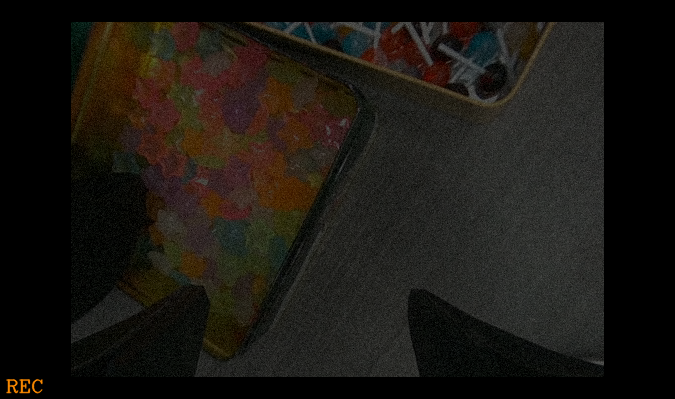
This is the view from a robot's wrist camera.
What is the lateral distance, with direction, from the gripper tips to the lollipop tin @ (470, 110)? Right by 80 mm.
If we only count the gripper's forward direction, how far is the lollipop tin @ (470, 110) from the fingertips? 89 mm.
